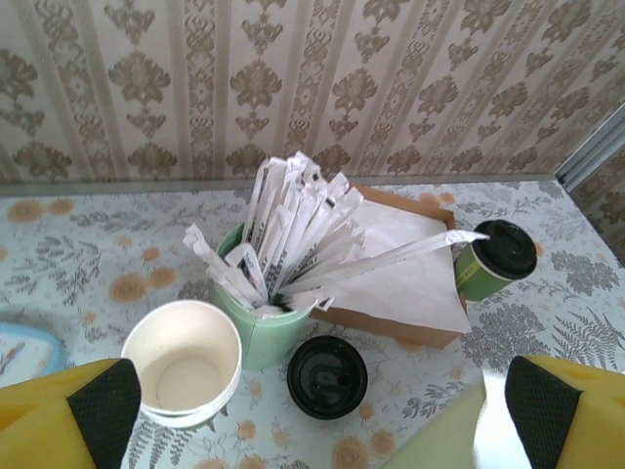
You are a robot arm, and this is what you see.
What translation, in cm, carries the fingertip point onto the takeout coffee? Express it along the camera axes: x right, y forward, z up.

(22.4, 38.0, 0.5)

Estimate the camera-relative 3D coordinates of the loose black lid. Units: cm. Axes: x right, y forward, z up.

(1.4, 44.1, -16.4)

